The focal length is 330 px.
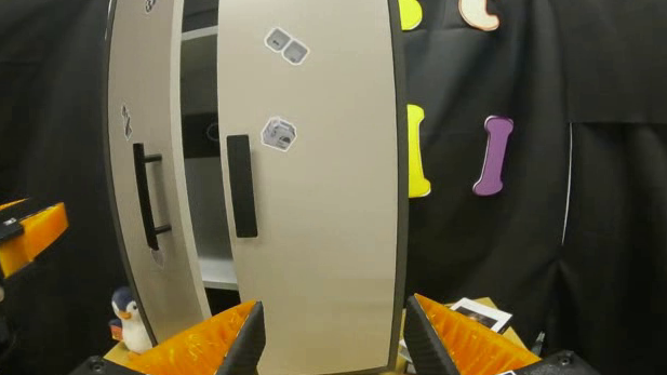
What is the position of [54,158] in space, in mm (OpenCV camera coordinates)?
(-746, -94, 616)

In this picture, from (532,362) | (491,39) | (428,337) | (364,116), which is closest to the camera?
(532,362)

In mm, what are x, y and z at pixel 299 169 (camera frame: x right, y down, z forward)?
(-46, -29, 451)

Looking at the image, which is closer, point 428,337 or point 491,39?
point 428,337

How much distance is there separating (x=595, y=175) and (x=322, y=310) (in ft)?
3.494

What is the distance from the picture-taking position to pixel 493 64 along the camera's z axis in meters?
0.936

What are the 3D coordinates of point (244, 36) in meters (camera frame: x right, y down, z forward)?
(-0.124, -0.244, 0.404)

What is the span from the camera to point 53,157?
611mm

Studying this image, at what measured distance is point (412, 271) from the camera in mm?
1104

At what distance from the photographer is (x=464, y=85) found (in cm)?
95.0

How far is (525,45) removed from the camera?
0.924 metres

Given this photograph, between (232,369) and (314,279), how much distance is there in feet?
1.337

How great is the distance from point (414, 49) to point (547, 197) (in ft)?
2.528

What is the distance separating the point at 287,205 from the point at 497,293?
42.41 inches

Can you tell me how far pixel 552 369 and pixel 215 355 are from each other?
0.117 meters

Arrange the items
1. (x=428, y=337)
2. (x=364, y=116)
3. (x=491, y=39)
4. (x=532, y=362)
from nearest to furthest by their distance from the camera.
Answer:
1. (x=532, y=362)
2. (x=428, y=337)
3. (x=364, y=116)
4. (x=491, y=39)

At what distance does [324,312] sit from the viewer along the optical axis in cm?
50.5

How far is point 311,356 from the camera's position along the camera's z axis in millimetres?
528

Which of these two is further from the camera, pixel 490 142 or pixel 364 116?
pixel 490 142

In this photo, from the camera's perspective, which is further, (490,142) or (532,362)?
(490,142)

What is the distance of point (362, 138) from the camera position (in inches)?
17.54

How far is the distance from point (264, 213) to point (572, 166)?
1.153 metres

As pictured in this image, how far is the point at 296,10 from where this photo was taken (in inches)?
15.58
